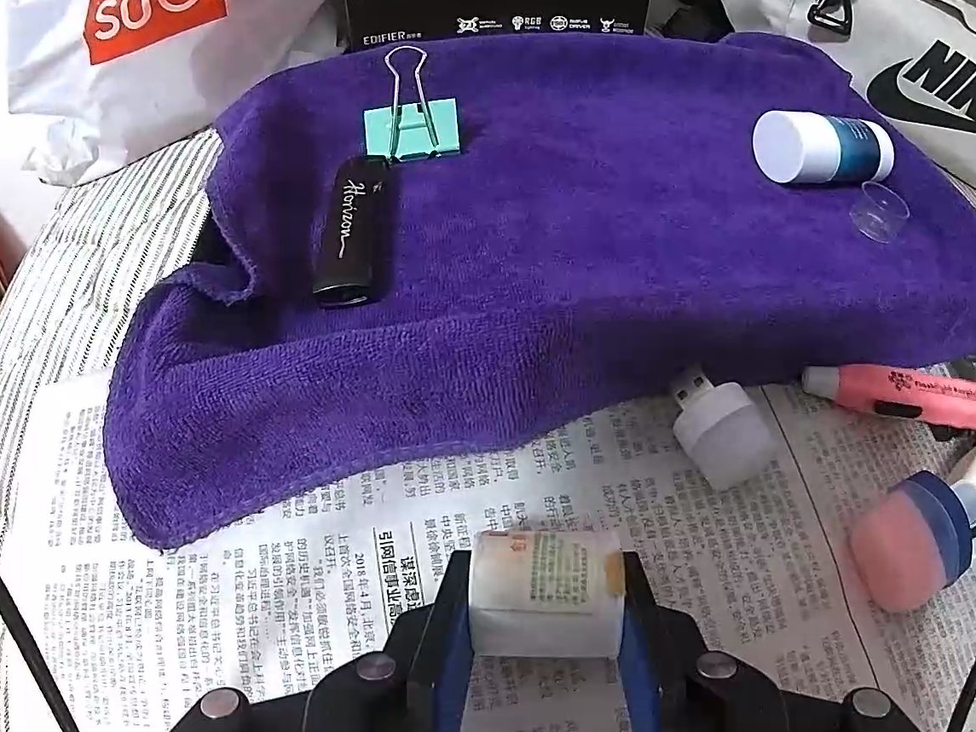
<question>After a left-right mirror of this image, would the white-and-blue bottle @ x=818, y=146 sit in the left or right half?</question>
<answer>left</answer>
<question>If the white USB light @ x=720, y=424 got shoved away from the black stick @ x=350, y=232, would it move to the right from the camera's view?</question>
<answer>yes</answer>
<question>Is a rightward sweep from the image centre the one that risks meeting the white-and-blue bottle @ x=818, y=146?</question>
<answer>yes</answer>
<question>To keep a tool well away from the black stick @ x=350, y=232, on which side of the small white labelled bottle @ x=543, y=590 should it wait, left or right in the image?</question>
<answer>right</answer>
